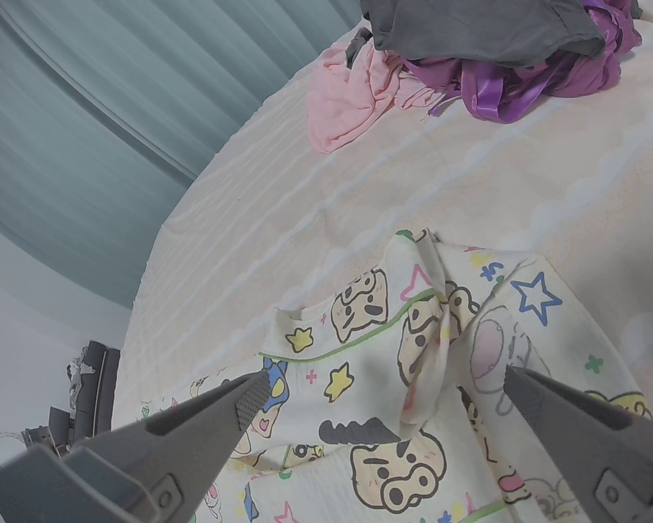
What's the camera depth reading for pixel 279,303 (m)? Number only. 0.240
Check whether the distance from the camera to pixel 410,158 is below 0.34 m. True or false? true
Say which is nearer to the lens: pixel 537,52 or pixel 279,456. pixel 537,52
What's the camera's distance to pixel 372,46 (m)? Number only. 0.255
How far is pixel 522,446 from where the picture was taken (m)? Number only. 0.074
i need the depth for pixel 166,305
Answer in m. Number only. 0.542
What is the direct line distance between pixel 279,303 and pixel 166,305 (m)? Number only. 0.446
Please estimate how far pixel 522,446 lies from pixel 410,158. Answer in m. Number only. 0.218
